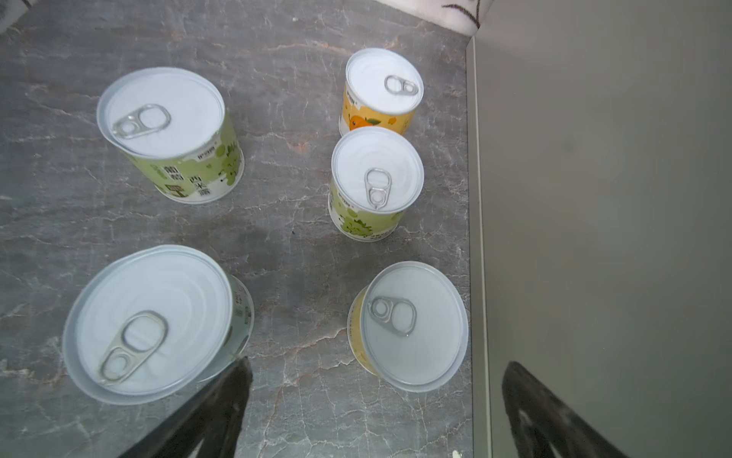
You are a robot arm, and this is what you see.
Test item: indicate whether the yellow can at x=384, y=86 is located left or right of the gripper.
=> right
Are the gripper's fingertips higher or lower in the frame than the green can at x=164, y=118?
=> lower
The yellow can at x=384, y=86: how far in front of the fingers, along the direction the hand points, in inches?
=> 8.1 inches
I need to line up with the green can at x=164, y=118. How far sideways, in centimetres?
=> left: 14.4 centimetres
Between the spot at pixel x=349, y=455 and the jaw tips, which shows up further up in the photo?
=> the jaw tips
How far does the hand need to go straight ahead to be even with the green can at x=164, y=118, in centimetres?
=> 13.0 centimetres
